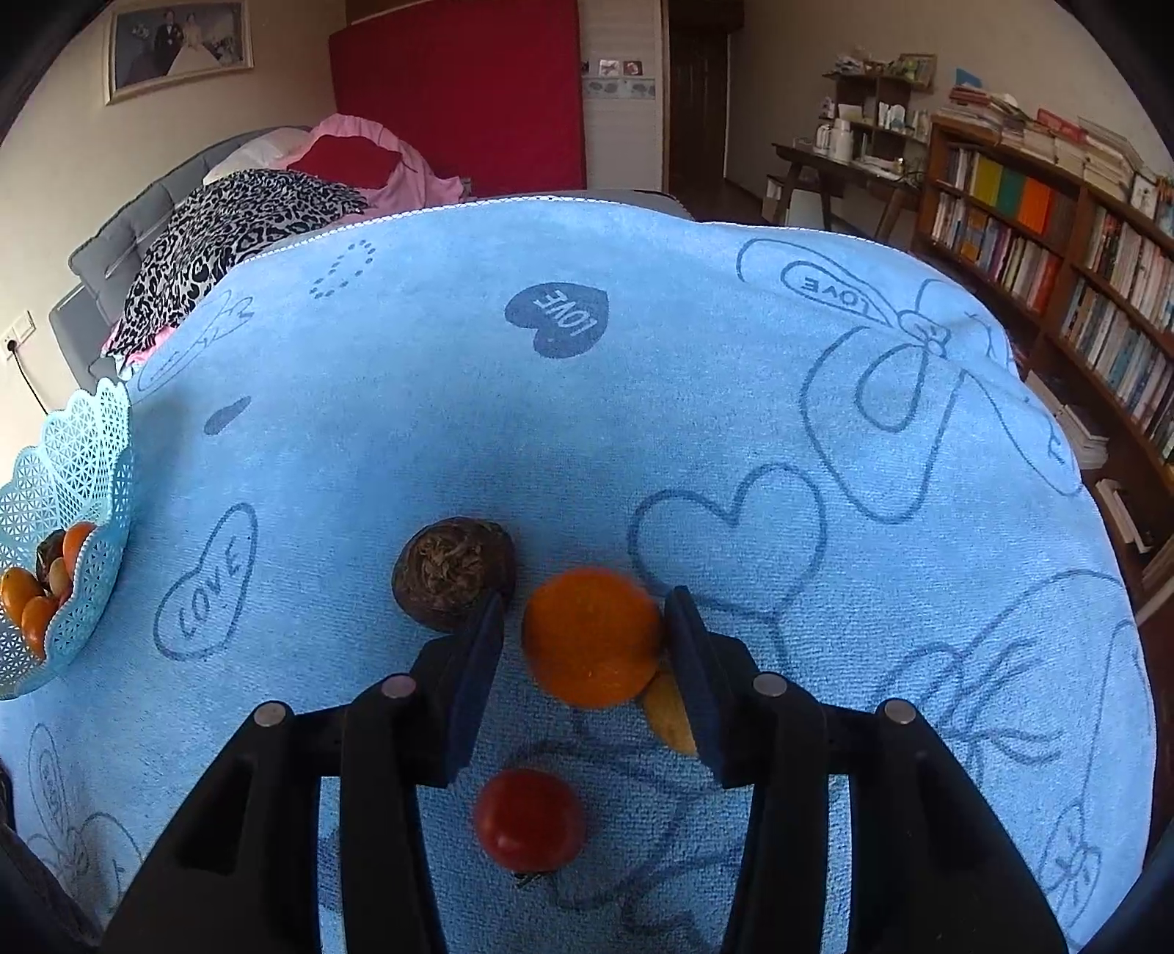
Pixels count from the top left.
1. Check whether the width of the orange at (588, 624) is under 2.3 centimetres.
No.
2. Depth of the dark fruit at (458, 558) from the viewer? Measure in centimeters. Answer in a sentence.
It's 13.2 centimetres away.
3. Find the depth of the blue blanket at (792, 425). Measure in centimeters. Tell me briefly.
Around 18.3 centimetres.
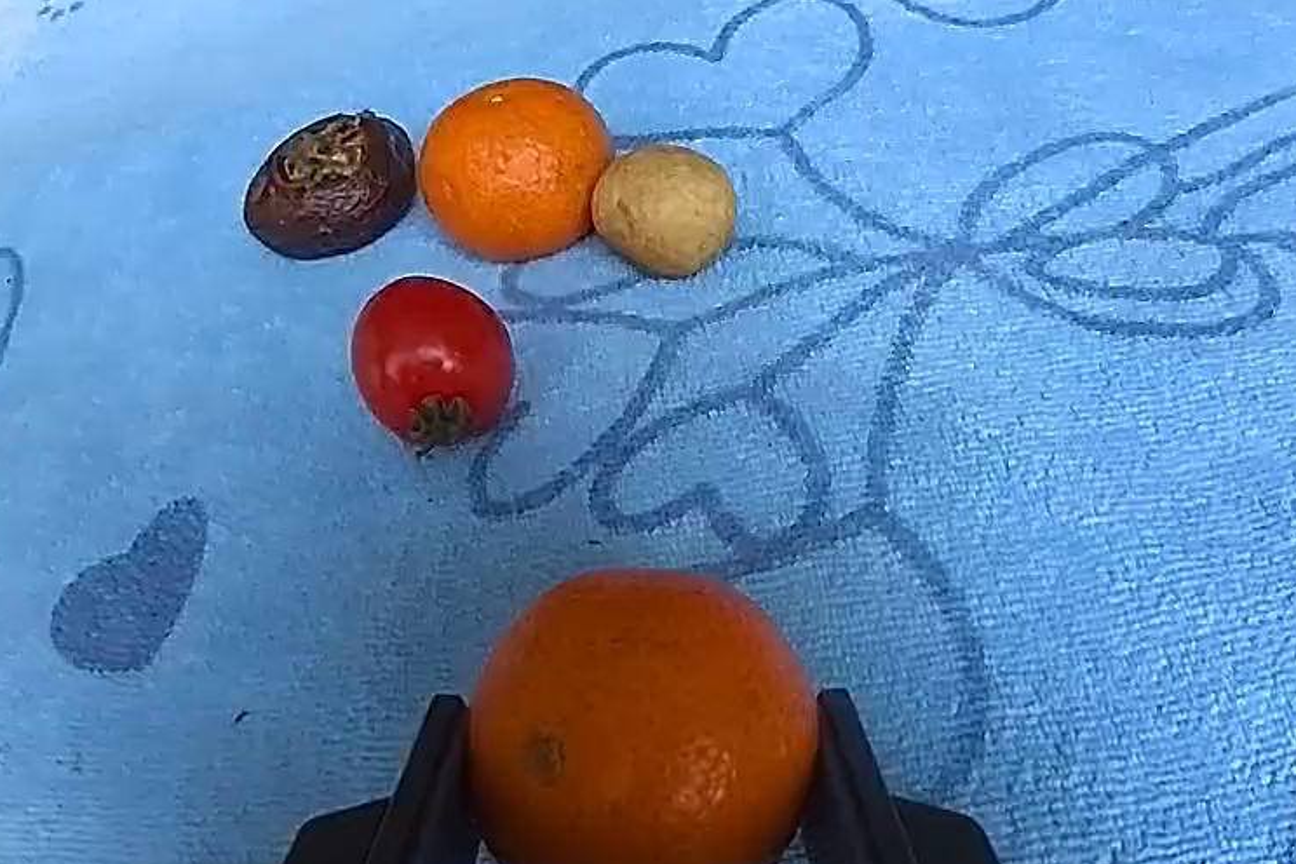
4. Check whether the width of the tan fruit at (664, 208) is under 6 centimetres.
Yes.
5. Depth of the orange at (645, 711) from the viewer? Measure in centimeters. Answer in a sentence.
It's 10.1 centimetres away.
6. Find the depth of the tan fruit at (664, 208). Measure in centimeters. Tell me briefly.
Around 19.2 centimetres.
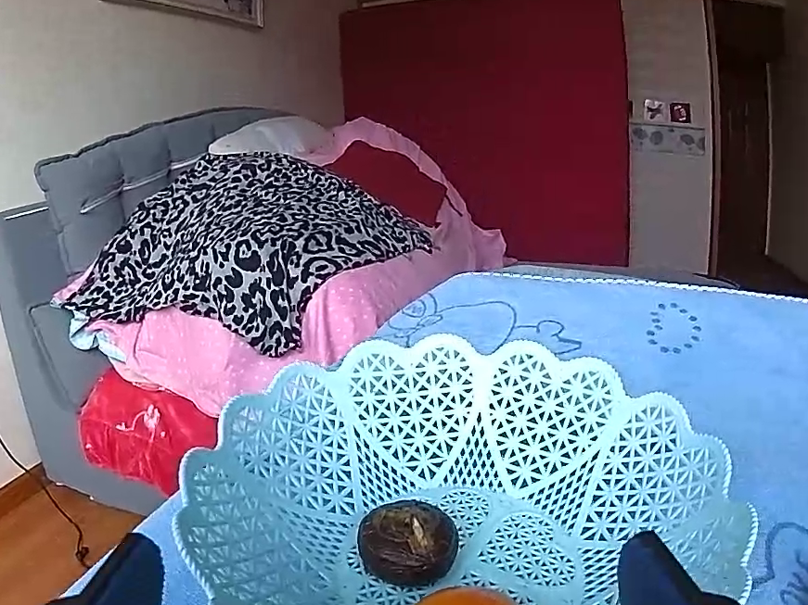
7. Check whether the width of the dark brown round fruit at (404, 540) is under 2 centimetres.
No.
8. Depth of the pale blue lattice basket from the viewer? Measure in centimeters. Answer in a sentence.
It's 27.0 centimetres away.
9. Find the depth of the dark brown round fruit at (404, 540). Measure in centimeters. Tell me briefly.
Around 21.1 centimetres.
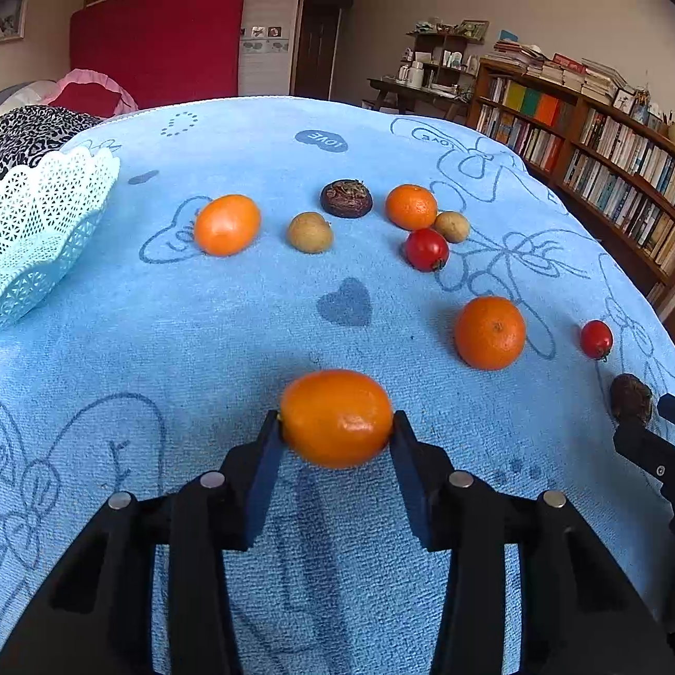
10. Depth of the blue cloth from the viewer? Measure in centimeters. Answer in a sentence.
It's 13.4 centimetres away.
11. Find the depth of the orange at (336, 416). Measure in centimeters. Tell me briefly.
Around 10.1 centimetres.
